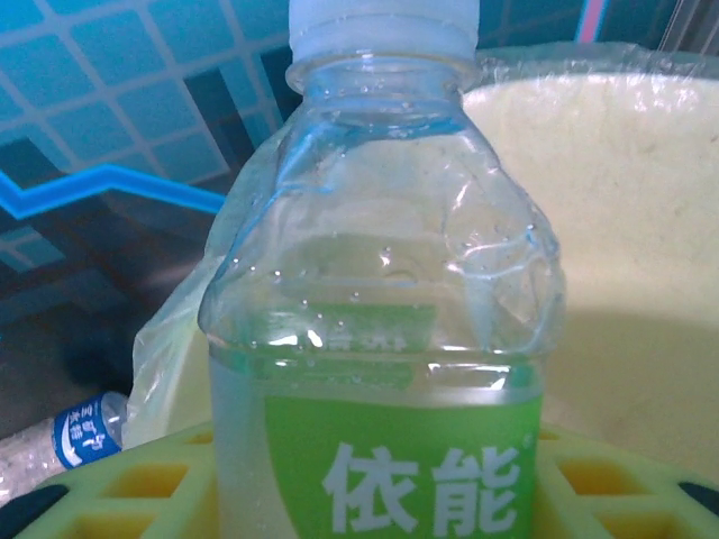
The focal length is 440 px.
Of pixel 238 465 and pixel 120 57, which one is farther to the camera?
pixel 120 57

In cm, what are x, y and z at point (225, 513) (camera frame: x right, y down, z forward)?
(-1.9, 3.4, 6.1)

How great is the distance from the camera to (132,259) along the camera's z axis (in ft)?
1.048

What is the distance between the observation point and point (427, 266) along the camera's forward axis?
0.065 meters

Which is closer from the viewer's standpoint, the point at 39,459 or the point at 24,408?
the point at 39,459

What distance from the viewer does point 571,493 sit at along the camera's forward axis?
6.0 centimetres

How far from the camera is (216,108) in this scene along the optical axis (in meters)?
0.250

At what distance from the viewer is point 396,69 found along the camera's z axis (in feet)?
0.266

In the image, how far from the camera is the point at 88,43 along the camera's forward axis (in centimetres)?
20.6

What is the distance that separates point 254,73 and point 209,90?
0.026 meters

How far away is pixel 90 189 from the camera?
0.266 meters

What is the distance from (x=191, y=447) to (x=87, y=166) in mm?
240

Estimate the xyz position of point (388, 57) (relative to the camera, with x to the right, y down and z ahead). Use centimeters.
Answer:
(0.5, -4.0, 8.1)

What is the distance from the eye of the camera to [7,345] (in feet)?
1.143

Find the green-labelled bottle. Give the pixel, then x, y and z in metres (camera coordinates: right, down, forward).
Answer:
[381, 337], at (0.003, 0.008, 0.059)

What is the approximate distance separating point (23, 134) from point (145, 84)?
0.231ft

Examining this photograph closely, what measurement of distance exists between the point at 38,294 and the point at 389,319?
35.2 centimetres

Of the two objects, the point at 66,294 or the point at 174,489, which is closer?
the point at 174,489
